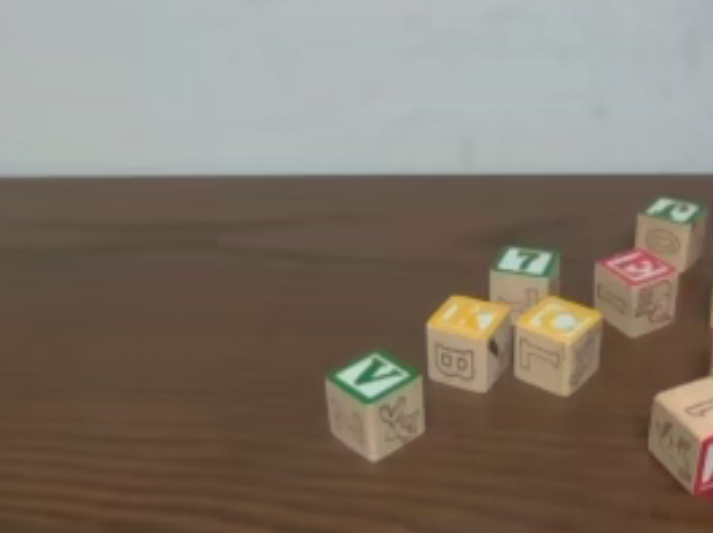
Prompt: Placing cropped thumbnails of the block at pixel x=708, y=429 and the yellow-faced cube at pixel x=560, y=327 side by side in their original left-to-right order, which would be at the left end, the block at pixel x=708, y=429 or the yellow-faced cube at pixel x=560, y=327?
Response: The yellow-faced cube

Prompt: If a scanner moves across this frame left to right, which of the yellow-faced cube at pixel x=560, y=327 or the block at pixel x=708, y=429 gets scanned earlier?
Response: The yellow-faced cube

